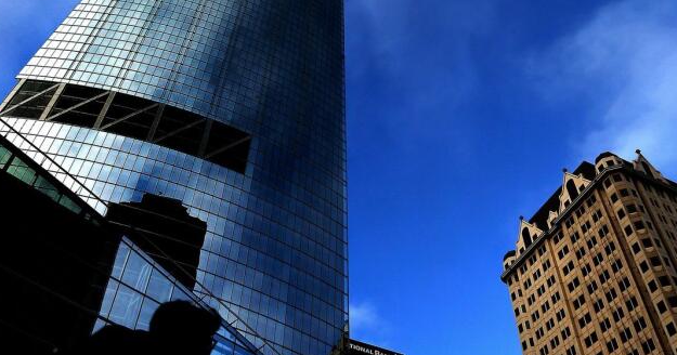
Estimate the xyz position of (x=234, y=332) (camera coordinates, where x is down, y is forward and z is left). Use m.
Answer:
(6.62, 27.34, 4.51)

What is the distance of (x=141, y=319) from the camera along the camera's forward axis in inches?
920

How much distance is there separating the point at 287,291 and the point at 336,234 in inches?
571

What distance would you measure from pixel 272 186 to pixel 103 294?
5313cm

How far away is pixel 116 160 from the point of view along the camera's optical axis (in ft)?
222

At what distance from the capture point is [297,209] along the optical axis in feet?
252

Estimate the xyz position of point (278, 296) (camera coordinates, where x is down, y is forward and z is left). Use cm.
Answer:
(1192, 6515, 621)

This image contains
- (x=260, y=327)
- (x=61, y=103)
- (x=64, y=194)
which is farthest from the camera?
(x=61, y=103)

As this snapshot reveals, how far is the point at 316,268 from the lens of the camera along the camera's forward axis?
72.2 meters

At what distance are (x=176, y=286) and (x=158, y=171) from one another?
143ft

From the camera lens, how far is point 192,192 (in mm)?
68010

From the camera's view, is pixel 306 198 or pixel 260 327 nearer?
pixel 260 327

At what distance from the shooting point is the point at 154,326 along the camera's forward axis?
13.5ft

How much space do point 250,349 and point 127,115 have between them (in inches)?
2082

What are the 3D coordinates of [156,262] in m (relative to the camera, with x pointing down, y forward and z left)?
(3.45, 25.97, 7.49)

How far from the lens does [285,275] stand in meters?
67.5

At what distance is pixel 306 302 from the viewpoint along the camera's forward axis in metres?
67.8

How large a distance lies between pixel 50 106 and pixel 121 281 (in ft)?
190

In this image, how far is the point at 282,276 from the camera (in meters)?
67.0

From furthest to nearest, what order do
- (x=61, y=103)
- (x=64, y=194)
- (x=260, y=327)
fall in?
(x=61, y=103) > (x=260, y=327) > (x=64, y=194)

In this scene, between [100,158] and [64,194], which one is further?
[100,158]

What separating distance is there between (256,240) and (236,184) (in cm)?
777
